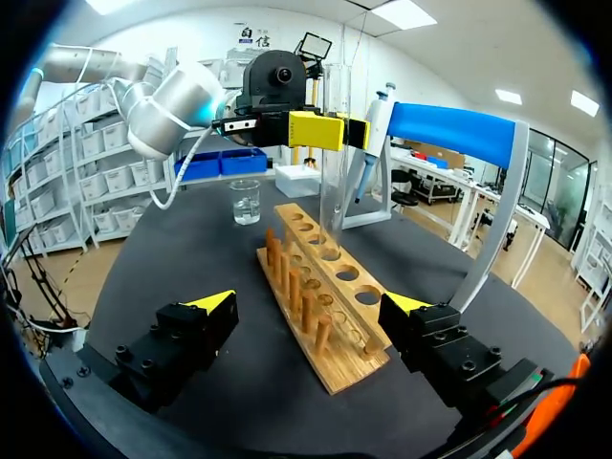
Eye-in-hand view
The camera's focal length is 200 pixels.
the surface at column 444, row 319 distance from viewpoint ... 2.3 in
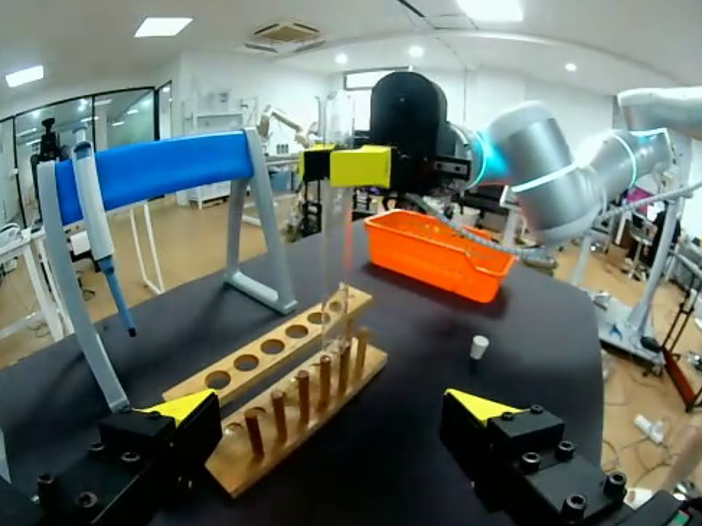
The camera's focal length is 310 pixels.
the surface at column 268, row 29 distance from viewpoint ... 121.9 in
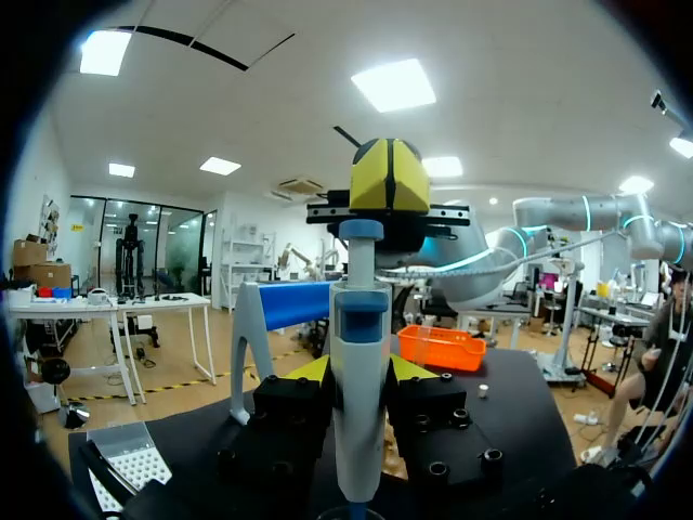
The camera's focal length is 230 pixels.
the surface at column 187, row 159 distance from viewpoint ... 102.2 in
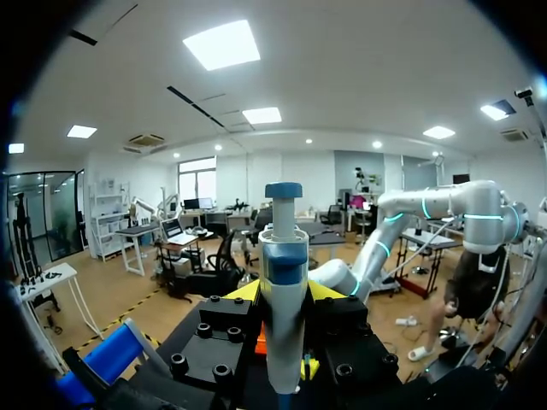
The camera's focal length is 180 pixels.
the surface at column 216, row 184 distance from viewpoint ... 212.3 in
